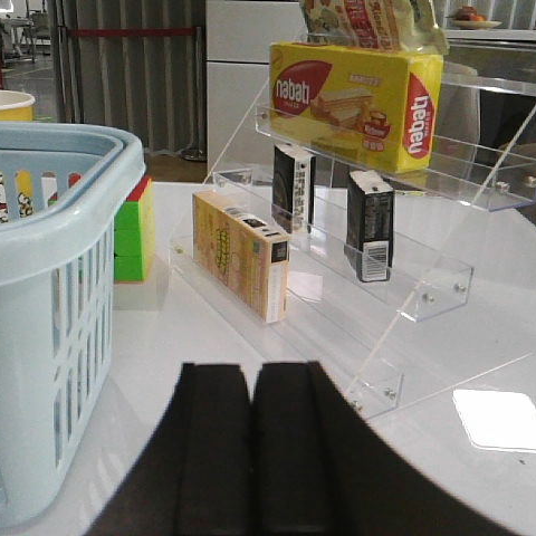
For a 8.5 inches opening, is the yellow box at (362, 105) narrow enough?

Yes

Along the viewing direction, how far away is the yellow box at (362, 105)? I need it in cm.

About 46.7 centimetres

